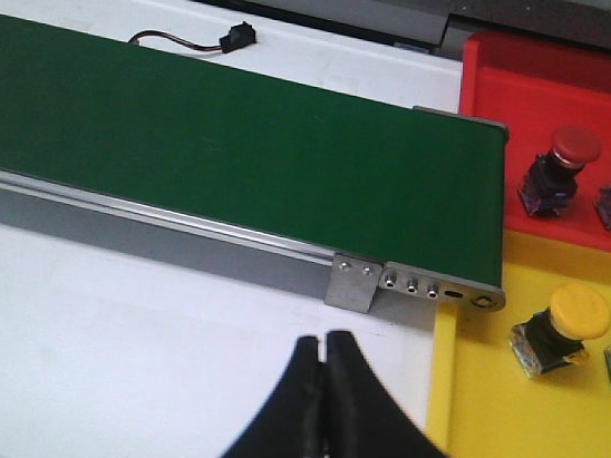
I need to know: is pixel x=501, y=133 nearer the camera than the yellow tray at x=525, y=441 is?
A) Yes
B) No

B) No

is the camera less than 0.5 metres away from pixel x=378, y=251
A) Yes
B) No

A) Yes

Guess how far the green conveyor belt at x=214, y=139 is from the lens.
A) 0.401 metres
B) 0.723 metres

A) 0.401 metres

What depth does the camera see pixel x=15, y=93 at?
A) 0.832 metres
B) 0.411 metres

B) 0.411 metres

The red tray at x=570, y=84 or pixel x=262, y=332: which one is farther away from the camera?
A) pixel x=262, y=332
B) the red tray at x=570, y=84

B) the red tray at x=570, y=84

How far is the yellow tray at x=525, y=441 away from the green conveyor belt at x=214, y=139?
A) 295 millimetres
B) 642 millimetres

A) 295 millimetres

